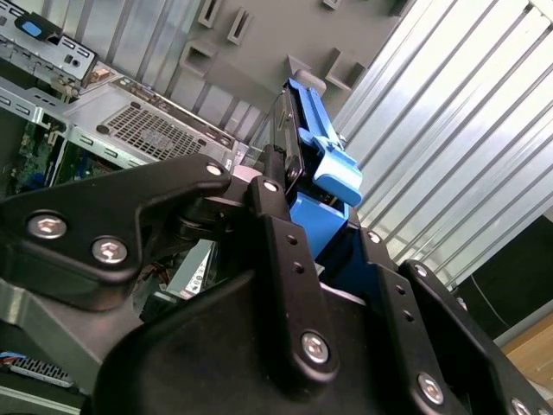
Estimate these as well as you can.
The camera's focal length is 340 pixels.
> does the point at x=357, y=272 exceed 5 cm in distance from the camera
Yes.
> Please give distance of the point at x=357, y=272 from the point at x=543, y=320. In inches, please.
39.0 in.
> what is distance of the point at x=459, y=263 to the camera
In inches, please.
23.1 in.
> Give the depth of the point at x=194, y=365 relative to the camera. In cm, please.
5.8 cm.
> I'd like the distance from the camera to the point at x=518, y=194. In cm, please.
51.9 cm.
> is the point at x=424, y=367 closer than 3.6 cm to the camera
No.
